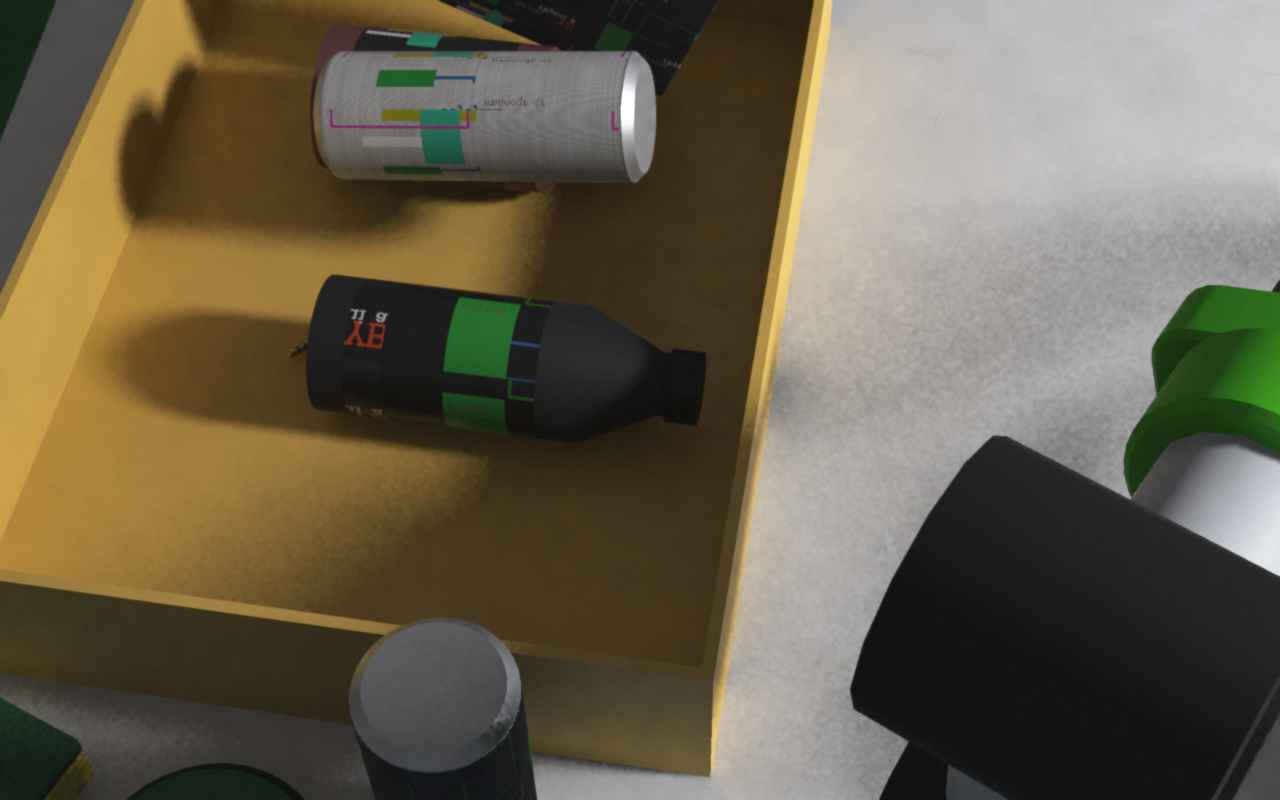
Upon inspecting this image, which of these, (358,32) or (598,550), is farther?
(358,32)

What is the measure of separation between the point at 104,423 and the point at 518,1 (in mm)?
253

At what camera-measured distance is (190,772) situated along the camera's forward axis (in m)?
0.701

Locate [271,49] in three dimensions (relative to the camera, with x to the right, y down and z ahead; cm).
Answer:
(-17.8, -16.9, 96.0)

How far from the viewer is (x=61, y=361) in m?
0.835

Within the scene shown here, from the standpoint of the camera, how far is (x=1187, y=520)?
21.72 inches

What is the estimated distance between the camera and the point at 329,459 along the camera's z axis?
2.683 ft

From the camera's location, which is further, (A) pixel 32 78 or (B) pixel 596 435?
(A) pixel 32 78

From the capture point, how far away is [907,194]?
0.902 metres

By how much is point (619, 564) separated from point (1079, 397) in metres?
0.209

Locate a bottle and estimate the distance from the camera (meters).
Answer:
(490,362), 0.782 meters

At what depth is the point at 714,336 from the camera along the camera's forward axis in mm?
852

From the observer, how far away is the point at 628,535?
79.4cm

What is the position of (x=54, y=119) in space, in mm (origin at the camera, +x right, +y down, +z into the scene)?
(-276, -132, 939)

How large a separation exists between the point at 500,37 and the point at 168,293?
21.0 cm

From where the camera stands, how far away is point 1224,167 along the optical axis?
90.8cm

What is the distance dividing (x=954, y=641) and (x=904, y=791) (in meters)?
0.131

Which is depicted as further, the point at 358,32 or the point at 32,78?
the point at 32,78
